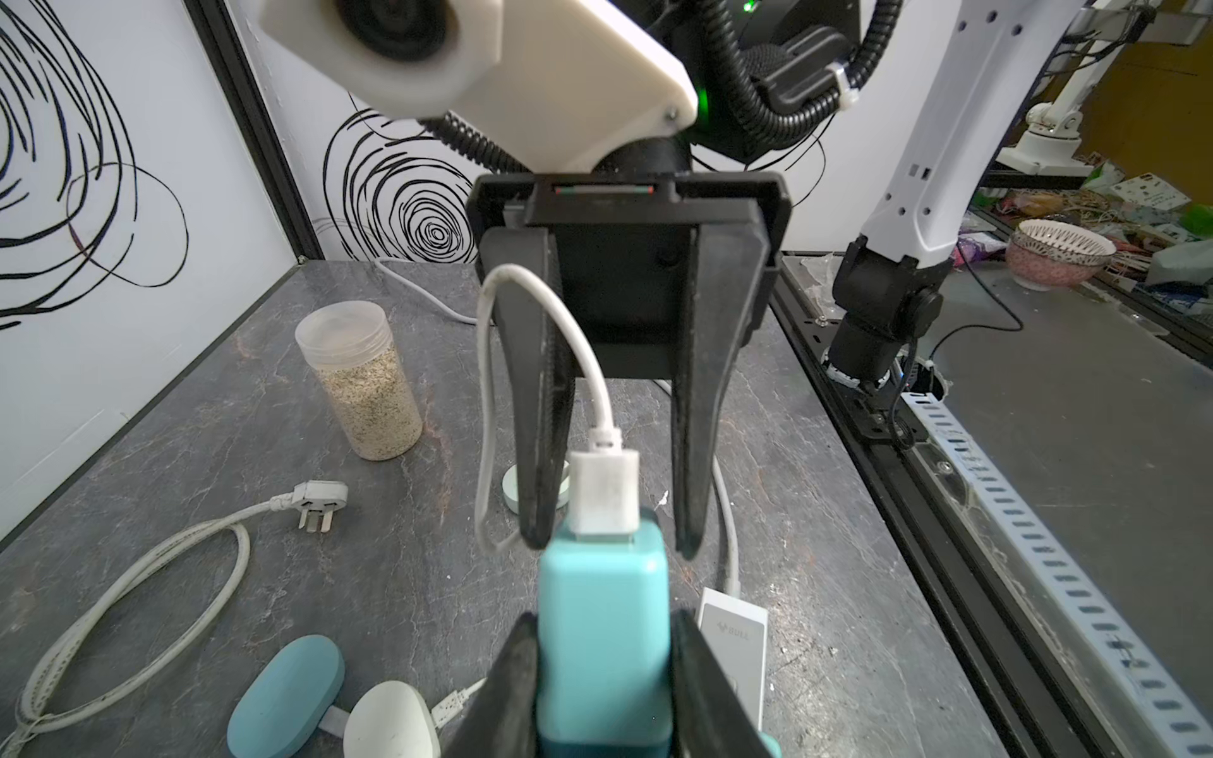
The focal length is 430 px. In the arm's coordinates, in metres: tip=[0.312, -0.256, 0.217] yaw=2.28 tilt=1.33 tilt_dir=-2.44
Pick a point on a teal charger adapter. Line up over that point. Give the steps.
Teal charger adapter: at (604, 629)
Spot straight below the gripper: (604, 622)
Offset right in the image ≈ 0.000 m
Offset up in the image ≈ -0.008 m
Image right, in the arm's axes = (cos(yaw), sin(yaw)) = (cos(2.28), sin(2.28)) = (-0.651, 0.759)
Image up, in the arm's axes = (-sin(yaw), cos(yaw)) = (-0.759, -0.651)
Move = offset right × image right + offset up × image up = 0.000 × (-0.651, 0.759) + (-0.008) × (-0.759, -0.651) = (0.006, 0.005) m
Goal = tip + move = (0.312, -0.256) + (0.006, 0.005) = (0.318, -0.251) m
Length of the move = √(0.006² + 0.005²) = 0.008 m
Lined up already (within 0.02 m)? 0.008 < 0.02, so yes
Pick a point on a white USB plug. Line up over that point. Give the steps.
White USB plug: at (604, 492)
Spot straight below the gripper: (604, 622)
Offset right in the image ≈ 0.000 m
Offset up in the image ≈ 0.012 m
Image right, in the arm's axes = (cos(yaw), sin(yaw)) = (cos(2.28), sin(2.28)) = (-0.651, 0.759)
Image up, in the arm's axes = (-sin(yaw), cos(yaw)) = (-0.759, -0.651)
Move = offset right × image right + offset up × image up = 0.000 × (-0.651, 0.759) + 0.012 × (-0.759, -0.651) = (-0.009, -0.008) m
Goal = tip + move = (0.312, -0.256) + (-0.009, -0.008) = (0.303, -0.264) m
Length of the move = √((-0.009)² + (-0.008)²) = 0.012 m
Lined up already (within 0.02 m)? 0.012 < 0.02, so yes
